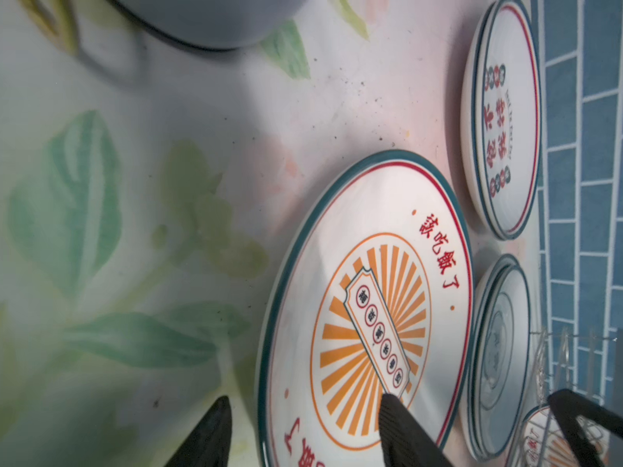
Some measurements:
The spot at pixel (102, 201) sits 7.9 cm from the camera.
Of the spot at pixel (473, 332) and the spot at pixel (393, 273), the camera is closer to the spot at pixel (393, 273).
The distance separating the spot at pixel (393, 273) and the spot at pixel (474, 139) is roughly 12.2 cm.
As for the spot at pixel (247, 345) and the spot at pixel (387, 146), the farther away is the spot at pixel (387, 146).
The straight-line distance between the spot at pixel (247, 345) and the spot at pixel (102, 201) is 7.1 cm.
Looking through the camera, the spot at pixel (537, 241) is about 50.6 cm away.
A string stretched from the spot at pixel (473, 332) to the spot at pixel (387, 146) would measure 16.0 cm.
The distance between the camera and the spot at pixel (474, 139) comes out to 20.9 cm.
